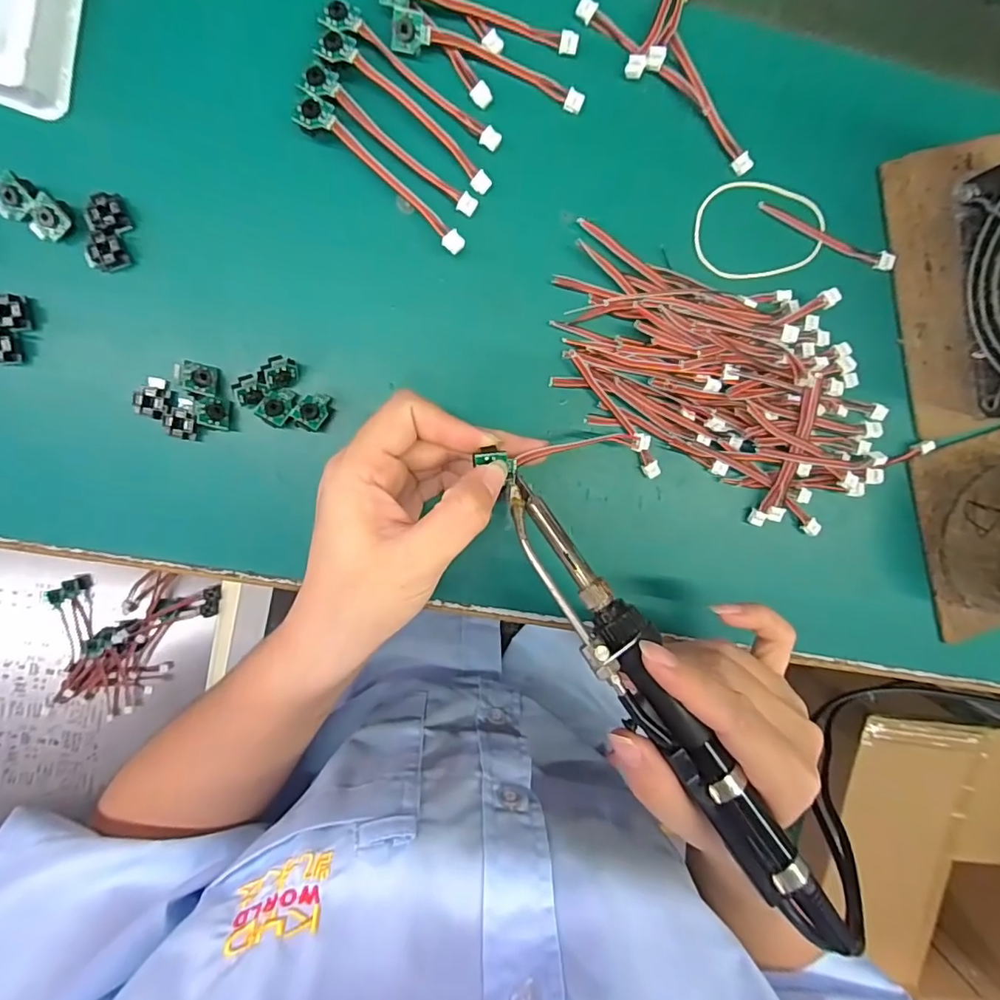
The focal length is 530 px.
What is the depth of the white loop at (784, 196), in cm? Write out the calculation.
Opposite edges: (692, 229), (827, 229)
True size ≈ 6.7 cm
Apparent size = 827 − 692 = 135 px
Depth = focal length × true size / apparent size = 530 × 6.7 / 135 = 26.3 cm
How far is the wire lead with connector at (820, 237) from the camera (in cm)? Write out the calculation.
Opposite edges: (760, 211), (894, 265)
True size ≈ 7.3 cm
Apparent size = √((894 − 760)² + (265 − 211)²) = 144 px
Depth = focal length × true size / apparent size = 530 × 7.3 / 144 = 26.9 cm
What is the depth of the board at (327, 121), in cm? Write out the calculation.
Opposite edges: (299, 102), (465, 243)
True size ≈ 9.8 cm
Apparent size = √((465 − 299)² + (243 − 102)²) = 218 px
Depth = focal length × true size / apparent size = 530 × 9.8 / 218 = 23.8 cm
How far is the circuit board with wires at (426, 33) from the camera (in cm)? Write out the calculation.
Opposite edges: (380, 1), (582, 109)
True size ≈ 10.4 cm
Apparent size = √((582 − 380)² + (109 − 1)²) = 229 px
Depth = focal length × true size / apparent size = 530 × 10.4 / 229 = 24.1 cm
